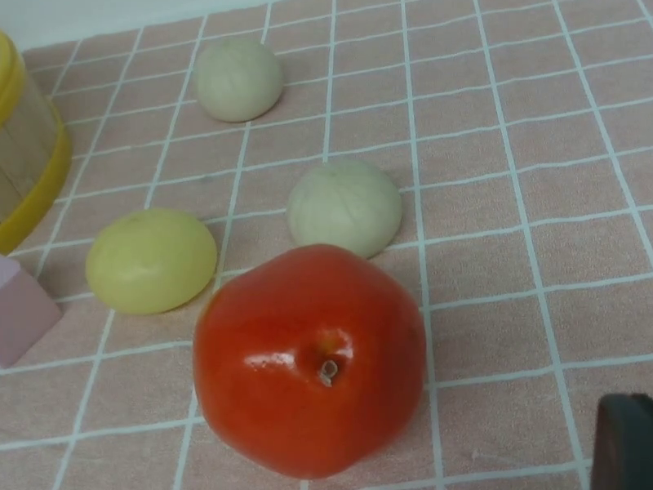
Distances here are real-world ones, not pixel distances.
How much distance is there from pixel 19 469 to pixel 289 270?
14.6 cm

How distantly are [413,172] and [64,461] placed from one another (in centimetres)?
20.6

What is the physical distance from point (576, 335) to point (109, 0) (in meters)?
0.454

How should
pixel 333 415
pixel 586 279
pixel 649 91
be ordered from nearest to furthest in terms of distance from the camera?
1. pixel 333 415
2. pixel 586 279
3. pixel 649 91

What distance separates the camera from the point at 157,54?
1.804 ft

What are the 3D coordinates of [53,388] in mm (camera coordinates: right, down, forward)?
(-117, 62, 334)

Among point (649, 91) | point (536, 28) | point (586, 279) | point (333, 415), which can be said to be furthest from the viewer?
point (536, 28)

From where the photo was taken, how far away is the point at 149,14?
589 mm

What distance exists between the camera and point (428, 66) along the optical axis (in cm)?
45.1

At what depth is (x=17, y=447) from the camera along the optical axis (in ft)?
1.032

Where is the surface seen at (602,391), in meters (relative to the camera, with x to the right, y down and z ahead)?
(0.101, 0.054, 0.261)

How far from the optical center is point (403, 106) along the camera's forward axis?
42.7 cm

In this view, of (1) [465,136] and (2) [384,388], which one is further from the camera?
(1) [465,136]

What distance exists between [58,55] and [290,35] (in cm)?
18.5

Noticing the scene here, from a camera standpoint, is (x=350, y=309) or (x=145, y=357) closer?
(x=350, y=309)

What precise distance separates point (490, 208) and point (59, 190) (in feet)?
0.819

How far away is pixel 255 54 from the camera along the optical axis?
1.459ft

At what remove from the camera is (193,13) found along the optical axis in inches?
22.96

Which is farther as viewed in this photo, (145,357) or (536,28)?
(536,28)

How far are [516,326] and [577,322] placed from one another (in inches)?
0.95

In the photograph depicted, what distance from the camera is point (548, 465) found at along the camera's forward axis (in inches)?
9.69

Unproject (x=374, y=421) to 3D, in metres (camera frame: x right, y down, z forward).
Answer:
(0.015, 0.055, 0.228)

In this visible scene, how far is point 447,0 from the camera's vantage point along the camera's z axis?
50.7 centimetres
